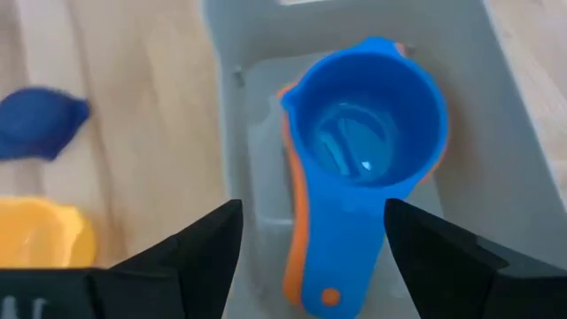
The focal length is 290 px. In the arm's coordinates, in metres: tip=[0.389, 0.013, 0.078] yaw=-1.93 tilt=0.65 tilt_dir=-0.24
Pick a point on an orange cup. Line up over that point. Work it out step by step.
Orange cup: pixel (297, 257)
Where the gripper would land: (312, 216)
Error right in the picture ≈ -0.007 m
Error up in the picture ≈ -0.019 m
Picture right, in the arm's axes = (cos(yaw), sin(yaw)) = (cos(-1.93), sin(-1.93)) = (-0.352, -0.936)
Picture up, in the arm's axes = (-sin(yaw), cos(yaw)) = (0.936, -0.352)
Move = error right × picture right + error up × picture up = -0.007 × (-0.352, -0.936) + (-0.019) × (0.936, -0.352) = (-0.015, 0.013) m
New position = tip + move = (0.389, 0.013) + (-0.015, 0.013) = (0.374, 0.026) m
Length of the move = √((-0.015)² + 0.013²) = 0.01985 m
Already lined up (within 0.02 m)? 0.01985 < 0.02, so yes
